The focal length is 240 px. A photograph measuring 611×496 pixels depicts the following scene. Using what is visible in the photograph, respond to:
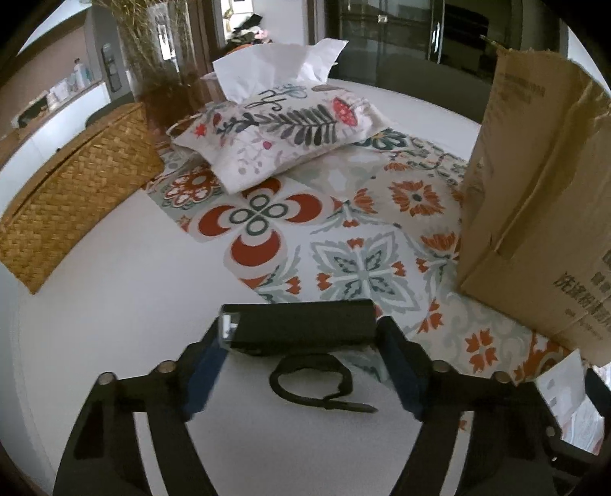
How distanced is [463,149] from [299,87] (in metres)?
0.247

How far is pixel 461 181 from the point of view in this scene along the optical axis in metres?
0.203

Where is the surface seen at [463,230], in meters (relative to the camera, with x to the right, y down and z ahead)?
(0.125, -0.023, 0.152)

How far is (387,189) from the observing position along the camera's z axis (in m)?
0.192

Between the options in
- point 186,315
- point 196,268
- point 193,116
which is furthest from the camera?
point 193,116

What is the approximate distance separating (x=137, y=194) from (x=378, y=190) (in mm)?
258

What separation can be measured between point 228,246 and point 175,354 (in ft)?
0.268

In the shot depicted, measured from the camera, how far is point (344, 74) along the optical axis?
1.258 m

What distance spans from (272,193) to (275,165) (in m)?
0.026

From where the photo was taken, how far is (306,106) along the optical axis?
182mm

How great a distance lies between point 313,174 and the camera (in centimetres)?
20.6

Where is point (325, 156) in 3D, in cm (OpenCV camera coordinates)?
(2.4, -10.7, 22.7)

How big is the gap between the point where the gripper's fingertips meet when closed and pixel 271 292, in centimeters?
2.5

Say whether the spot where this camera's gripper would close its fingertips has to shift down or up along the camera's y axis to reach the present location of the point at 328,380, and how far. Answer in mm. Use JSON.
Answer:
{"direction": "down", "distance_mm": 25}

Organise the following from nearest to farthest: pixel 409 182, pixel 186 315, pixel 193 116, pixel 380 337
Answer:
pixel 380 337
pixel 186 315
pixel 409 182
pixel 193 116

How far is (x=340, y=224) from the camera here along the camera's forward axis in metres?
0.166

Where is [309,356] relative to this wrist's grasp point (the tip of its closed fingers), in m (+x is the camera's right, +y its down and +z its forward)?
(0.003, 0.009, -0.030)

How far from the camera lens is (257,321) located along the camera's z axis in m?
0.097

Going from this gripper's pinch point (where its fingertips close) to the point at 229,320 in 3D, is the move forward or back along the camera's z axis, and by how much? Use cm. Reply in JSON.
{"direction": "back", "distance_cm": 3.3}

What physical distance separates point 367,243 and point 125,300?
180 mm

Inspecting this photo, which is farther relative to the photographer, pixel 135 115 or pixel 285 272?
pixel 135 115

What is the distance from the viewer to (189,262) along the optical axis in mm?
152

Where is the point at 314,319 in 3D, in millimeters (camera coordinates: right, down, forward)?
(5, 26, 98)

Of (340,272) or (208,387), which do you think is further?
(340,272)

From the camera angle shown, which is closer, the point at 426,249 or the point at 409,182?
the point at 426,249

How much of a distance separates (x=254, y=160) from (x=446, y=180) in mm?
192

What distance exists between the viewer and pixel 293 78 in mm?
181
